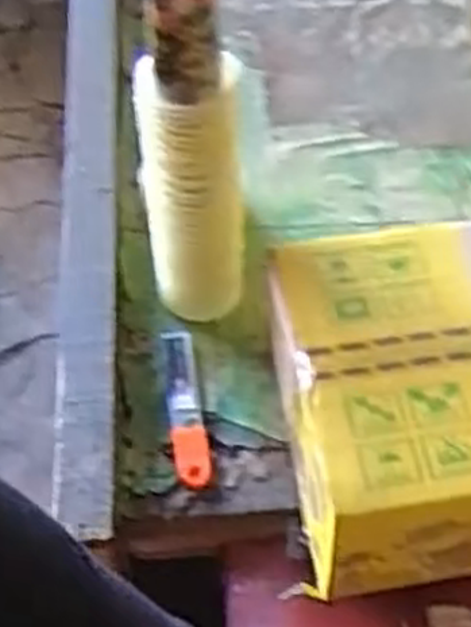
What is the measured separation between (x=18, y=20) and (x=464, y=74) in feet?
4.698

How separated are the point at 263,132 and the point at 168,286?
0.773ft

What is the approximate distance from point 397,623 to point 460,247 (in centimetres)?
29.3

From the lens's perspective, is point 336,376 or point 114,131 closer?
point 336,376

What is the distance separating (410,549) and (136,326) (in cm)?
32.3

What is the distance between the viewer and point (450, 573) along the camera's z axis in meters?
0.747

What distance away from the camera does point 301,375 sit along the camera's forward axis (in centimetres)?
73.2

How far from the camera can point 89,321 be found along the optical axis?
0.872 m

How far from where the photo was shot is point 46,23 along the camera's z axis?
223.0cm

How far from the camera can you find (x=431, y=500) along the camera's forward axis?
655 millimetres

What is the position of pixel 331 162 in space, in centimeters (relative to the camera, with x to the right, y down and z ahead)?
(9.4, -14.5, 102.0)

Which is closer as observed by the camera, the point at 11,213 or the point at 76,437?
the point at 76,437

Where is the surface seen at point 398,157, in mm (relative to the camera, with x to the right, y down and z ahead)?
(161, -152, 1028)

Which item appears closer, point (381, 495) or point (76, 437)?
point (381, 495)

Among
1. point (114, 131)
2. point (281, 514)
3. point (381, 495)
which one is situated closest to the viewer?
point (381, 495)

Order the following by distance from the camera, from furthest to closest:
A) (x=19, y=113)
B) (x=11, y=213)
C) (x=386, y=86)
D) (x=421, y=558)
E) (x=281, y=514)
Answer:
(x=19, y=113) > (x=11, y=213) > (x=386, y=86) > (x=281, y=514) > (x=421, y=558)

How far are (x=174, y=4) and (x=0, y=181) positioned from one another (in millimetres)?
1348

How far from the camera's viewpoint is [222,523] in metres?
0.799

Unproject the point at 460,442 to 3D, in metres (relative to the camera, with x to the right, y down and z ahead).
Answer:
(0.151, 0.087, 0.681)

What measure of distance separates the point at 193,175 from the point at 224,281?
118mm

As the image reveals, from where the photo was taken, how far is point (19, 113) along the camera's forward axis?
7.012 ft

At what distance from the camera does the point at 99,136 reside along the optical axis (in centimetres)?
96.8

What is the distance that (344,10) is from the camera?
1169 millimetres
